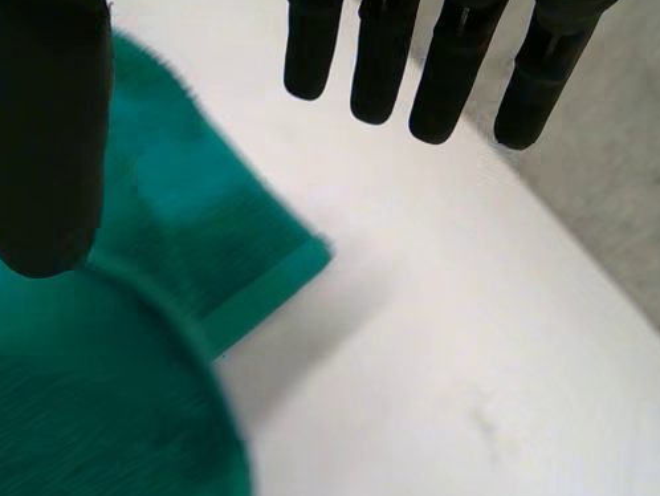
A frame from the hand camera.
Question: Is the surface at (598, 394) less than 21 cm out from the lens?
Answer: no

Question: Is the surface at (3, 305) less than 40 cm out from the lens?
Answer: yes

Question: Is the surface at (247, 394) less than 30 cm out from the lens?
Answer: yes

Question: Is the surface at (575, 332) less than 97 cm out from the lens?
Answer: yes

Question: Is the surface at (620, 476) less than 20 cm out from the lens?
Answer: no

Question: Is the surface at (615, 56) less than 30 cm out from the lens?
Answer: no

